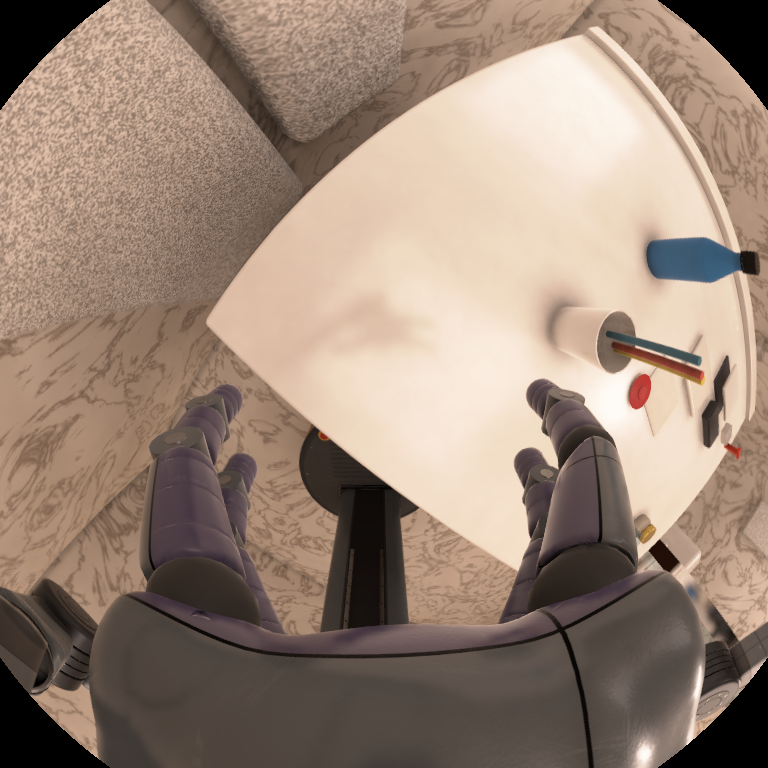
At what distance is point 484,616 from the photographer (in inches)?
78.54

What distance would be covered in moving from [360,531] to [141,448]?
122.9 cm

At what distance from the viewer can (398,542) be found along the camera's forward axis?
0.845m

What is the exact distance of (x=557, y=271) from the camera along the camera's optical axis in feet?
0.976

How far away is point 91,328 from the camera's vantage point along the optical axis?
37.4 cm

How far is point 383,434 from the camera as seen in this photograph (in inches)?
14.19

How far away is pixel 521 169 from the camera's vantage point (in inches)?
10.13

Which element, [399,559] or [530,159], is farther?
[399,559]

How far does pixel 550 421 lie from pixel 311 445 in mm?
1054

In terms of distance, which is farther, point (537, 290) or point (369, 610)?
point (369, 610)

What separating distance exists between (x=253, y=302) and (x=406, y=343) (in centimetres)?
19.1

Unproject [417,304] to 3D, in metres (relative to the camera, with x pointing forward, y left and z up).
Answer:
(0.312, -0.038, 0.090)

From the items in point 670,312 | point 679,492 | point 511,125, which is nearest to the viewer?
point 511,125

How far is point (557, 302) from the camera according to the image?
310 mm

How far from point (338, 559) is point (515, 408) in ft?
2.403

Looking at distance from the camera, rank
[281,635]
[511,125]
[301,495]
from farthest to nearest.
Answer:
[301,495] → [511,125] → [281,635]

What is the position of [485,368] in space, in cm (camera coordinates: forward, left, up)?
(33.6, -12.5, 1.9)

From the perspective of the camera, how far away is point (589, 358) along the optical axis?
0.808ft

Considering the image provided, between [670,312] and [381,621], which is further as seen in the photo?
[381,621]

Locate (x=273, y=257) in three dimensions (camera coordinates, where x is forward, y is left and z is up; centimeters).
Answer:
(29.2, 12.9, 14.8)

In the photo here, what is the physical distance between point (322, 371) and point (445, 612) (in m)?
2.663

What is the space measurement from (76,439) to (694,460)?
1.786m

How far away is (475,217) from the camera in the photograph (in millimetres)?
280
